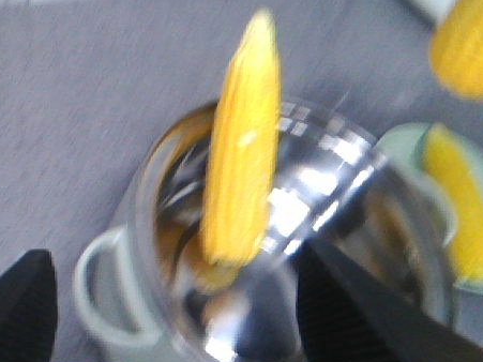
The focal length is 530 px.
Distance and direction, both horizontal and vertical, from the gripper's aim to the pot? Right by 0.5 in, down by 5.7 in.
Would the hand remain short of the pot following a 10 in forward move along its axis? (Y/N) N.
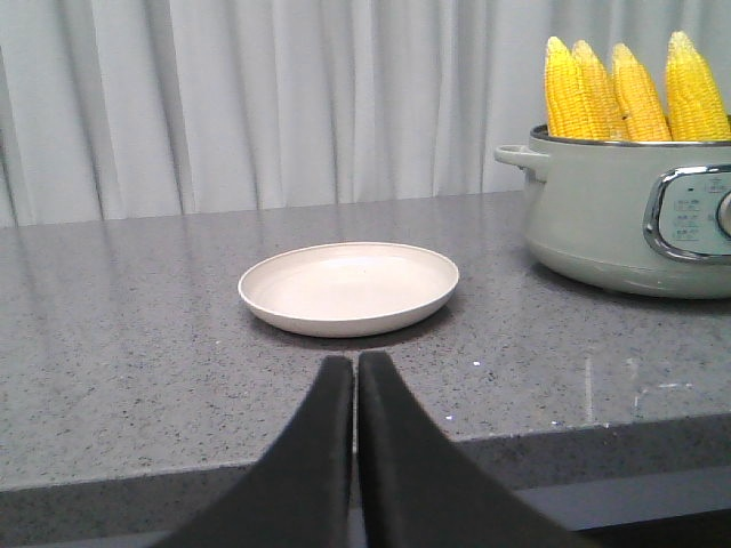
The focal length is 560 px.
Would the hand remain short of the pale plate following a 32 in forward move along its axis? (Y/N) N.
